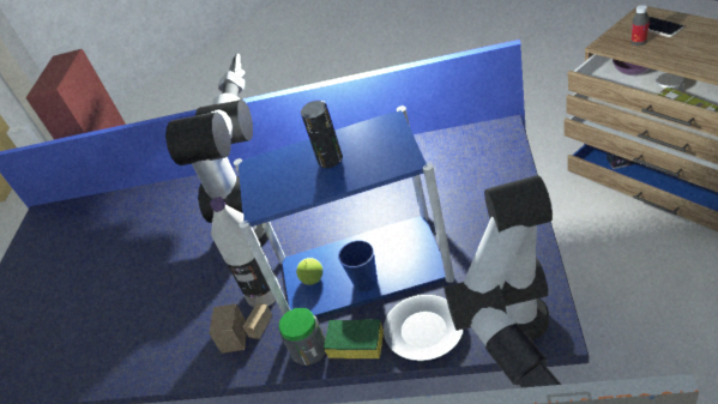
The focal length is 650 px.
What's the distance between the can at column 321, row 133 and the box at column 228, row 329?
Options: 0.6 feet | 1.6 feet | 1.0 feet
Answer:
1.6 feet
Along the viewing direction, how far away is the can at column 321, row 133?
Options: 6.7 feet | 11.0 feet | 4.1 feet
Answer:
4.1 feet
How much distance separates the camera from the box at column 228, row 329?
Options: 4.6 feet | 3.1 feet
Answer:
4.6 feet
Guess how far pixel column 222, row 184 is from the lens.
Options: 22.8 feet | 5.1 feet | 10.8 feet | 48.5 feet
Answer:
5.1 feet
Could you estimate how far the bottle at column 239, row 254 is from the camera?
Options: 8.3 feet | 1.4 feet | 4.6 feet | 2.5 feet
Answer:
4.6 feet
